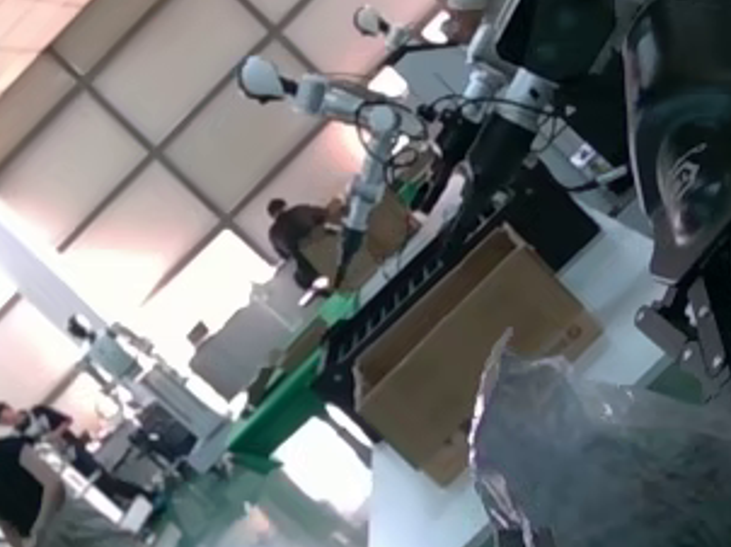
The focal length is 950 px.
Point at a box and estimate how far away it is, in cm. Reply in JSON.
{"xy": [417, 378], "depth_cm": 122.2}
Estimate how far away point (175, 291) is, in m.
6.92
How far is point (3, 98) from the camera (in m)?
6.84
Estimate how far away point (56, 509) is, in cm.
339.3
